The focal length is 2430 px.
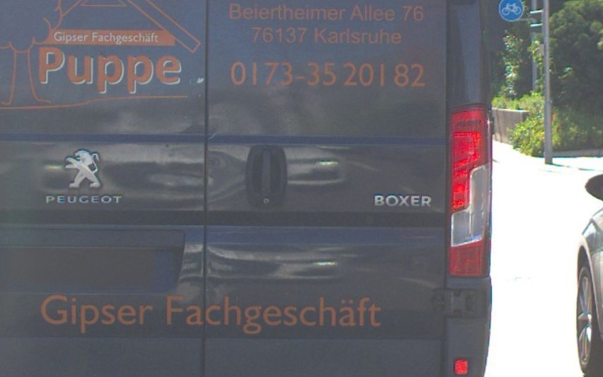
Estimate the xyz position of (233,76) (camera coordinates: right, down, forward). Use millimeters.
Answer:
(-229, -380, 8230)

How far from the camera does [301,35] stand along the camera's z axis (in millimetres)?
8271

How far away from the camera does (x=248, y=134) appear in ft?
27.0

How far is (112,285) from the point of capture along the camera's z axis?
837 cm

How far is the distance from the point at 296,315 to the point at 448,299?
0.52 m

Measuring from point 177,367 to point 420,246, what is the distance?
3.01 ft

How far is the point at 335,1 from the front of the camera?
27.1ft

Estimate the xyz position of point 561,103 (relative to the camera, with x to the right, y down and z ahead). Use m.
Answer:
(5.95, -1.92, 55.41)

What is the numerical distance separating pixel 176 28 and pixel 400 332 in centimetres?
128

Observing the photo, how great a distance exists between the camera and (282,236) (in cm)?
829

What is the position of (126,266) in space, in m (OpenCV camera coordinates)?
(-0.60, 0.26, 8.26)

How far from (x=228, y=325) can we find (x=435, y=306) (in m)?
0.71

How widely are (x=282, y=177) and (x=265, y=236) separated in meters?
0.22

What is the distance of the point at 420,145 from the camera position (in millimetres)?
8232

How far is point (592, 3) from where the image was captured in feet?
181

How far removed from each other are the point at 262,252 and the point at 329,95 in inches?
22.7

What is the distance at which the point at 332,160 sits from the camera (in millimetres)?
8256

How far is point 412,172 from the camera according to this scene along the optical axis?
8.23 m
